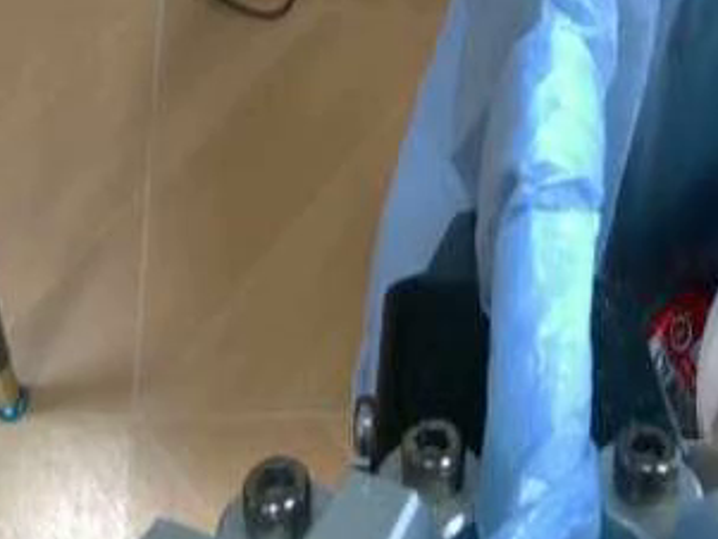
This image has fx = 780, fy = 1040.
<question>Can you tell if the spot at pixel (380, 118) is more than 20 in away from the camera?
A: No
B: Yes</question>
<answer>B: Yes</answer>
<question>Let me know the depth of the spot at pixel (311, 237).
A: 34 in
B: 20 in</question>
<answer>A: 34 in</answer>
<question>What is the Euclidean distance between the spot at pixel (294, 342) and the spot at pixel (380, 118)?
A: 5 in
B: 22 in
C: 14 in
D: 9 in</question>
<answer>D: 9 in</answer>
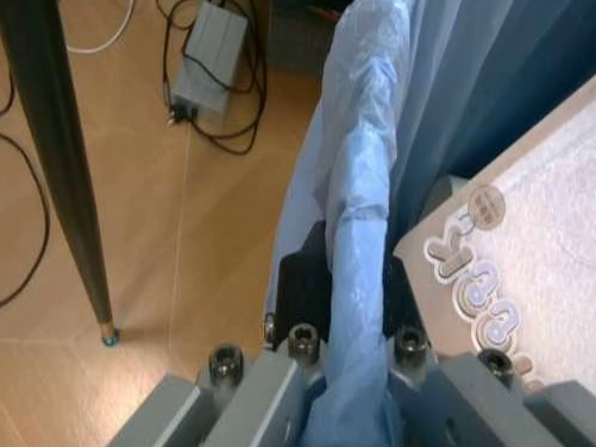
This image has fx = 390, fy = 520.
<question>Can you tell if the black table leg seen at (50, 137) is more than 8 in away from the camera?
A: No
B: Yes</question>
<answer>B: Yes</answer>
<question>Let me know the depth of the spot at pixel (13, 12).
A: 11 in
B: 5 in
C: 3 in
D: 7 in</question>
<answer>A: 11 in</answer>
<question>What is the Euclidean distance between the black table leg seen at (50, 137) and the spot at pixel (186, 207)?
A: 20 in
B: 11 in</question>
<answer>A: 20 in</answer>
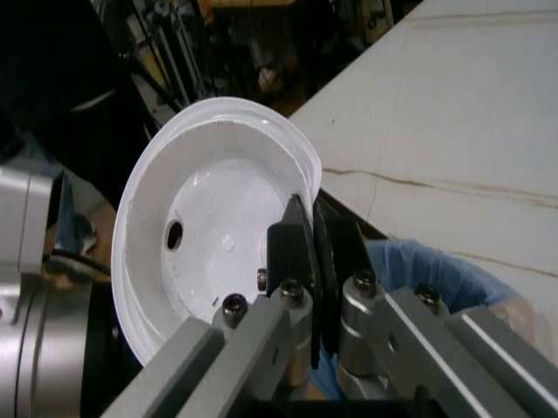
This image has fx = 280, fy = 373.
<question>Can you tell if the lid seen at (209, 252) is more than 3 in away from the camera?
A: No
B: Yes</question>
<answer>B: Yes</answer>
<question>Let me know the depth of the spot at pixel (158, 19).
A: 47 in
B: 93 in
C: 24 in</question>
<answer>B: 93 in</answer>
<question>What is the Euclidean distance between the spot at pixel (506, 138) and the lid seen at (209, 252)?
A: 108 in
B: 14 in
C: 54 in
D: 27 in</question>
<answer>B: 14 in</answer>
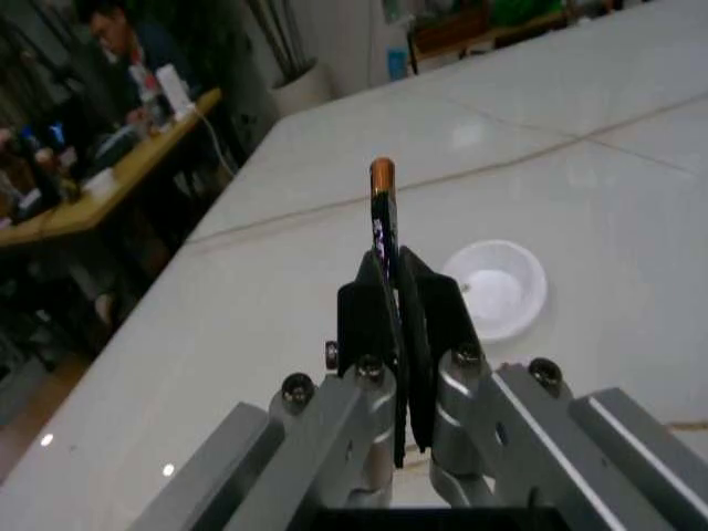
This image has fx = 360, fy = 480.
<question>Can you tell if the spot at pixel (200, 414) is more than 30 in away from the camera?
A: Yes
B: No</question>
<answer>B: No</answer>
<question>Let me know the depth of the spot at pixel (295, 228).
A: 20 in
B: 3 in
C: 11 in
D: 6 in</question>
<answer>A: 20 in</answer>
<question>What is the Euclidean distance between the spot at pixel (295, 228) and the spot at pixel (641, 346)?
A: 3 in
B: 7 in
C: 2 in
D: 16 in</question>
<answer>D: 16 in</answer>
